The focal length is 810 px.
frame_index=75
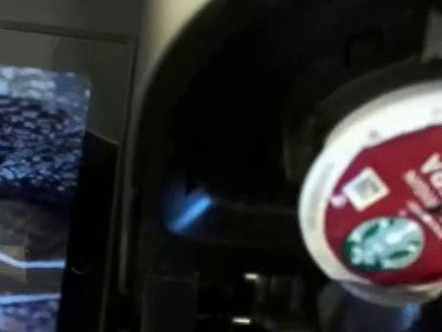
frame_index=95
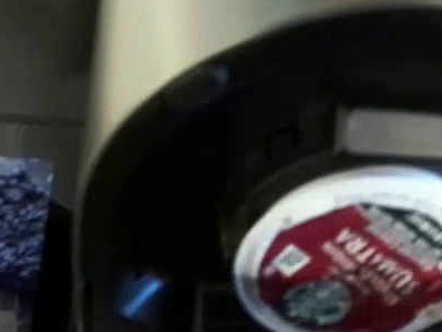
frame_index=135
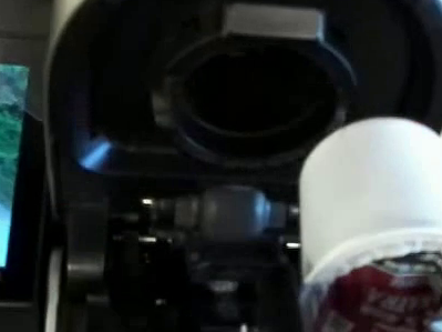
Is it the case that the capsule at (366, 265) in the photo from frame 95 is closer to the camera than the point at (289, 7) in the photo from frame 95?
no
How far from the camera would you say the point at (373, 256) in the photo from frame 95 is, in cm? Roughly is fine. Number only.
16
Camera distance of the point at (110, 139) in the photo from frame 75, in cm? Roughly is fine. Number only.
23
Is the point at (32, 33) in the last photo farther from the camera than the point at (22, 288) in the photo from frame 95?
yes
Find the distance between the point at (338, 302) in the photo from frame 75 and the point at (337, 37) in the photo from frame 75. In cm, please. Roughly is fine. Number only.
5
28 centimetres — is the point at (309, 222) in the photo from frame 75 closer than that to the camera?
yes
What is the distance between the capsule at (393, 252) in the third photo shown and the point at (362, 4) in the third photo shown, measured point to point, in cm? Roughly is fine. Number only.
9
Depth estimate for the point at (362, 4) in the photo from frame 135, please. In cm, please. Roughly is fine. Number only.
22
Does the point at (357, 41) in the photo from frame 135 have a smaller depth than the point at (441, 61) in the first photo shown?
no
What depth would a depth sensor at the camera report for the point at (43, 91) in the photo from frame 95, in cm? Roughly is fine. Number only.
28
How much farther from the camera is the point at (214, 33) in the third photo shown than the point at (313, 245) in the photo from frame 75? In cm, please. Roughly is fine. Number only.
6
